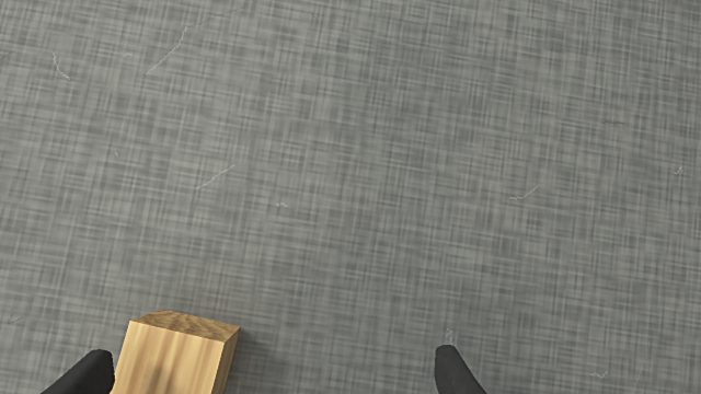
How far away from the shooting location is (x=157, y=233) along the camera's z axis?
17.2 centimetres

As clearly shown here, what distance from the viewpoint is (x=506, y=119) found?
18.5 cm

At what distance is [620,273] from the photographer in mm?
181

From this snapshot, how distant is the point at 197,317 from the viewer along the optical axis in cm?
16.7

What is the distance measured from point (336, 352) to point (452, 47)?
128 mm

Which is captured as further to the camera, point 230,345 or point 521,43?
point 521,43

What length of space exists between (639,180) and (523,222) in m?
0.05

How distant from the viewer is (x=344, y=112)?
18.1 cm

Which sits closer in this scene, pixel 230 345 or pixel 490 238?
pixel 230 345

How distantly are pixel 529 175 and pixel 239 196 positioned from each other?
11.3 centimetres

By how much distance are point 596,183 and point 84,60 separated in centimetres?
20.5

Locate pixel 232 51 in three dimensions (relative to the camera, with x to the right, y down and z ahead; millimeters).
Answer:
(-46, -57, 181)

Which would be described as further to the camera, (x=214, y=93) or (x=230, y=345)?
(x=214, y=93)

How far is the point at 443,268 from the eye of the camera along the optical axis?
0.581ft

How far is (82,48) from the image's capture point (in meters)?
0.18

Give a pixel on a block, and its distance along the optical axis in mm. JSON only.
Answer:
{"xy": [175, 355], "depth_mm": 140}

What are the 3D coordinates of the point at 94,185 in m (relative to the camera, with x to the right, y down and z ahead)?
(-0.095, -0.004, 0.172)

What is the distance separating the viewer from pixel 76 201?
17.1cm
